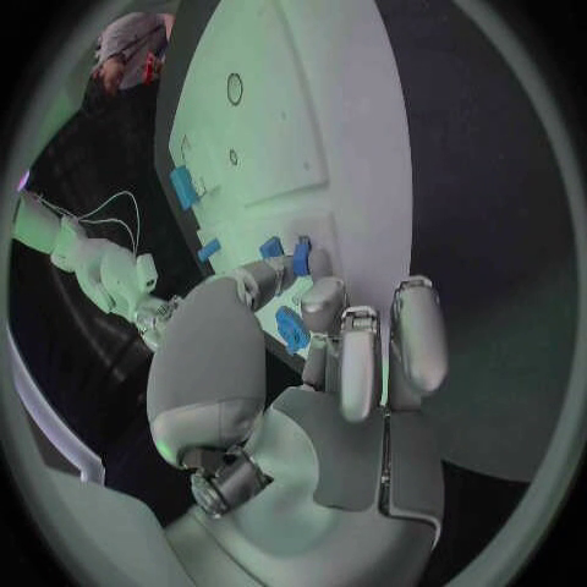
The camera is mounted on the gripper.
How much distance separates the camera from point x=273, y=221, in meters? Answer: It's about 0.15 m away.
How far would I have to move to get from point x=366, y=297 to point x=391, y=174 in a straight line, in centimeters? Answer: 8 cm
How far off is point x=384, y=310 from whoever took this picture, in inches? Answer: Around 5 in.
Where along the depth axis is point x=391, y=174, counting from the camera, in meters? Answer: That's 0.07 m.
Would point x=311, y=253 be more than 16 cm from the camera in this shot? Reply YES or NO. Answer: NO.
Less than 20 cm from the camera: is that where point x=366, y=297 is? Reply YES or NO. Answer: YES.
